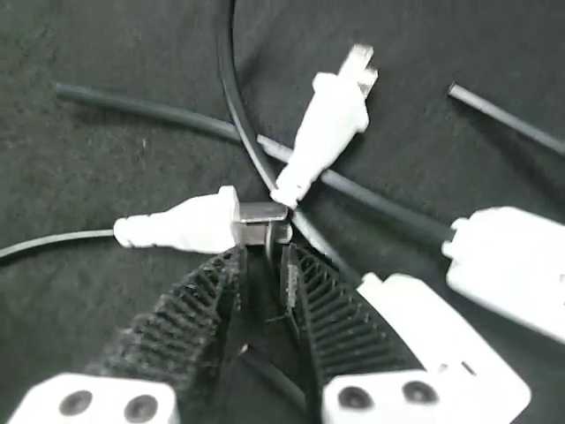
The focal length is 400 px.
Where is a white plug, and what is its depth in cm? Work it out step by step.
Pixel: (505, 252)
Edges: (495, 311), (538, 216)
Apparent size = sqrt((538 - 495)^2 + (311 - 216)^2) = 104 px
Real size ≈ 3.3 cm
Distance = focal length * real size / apparent size = 400 * 3.3 / 104 = 12.7 cm
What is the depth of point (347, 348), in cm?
9.1
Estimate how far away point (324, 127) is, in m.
0.133
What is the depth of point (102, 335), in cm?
13.1
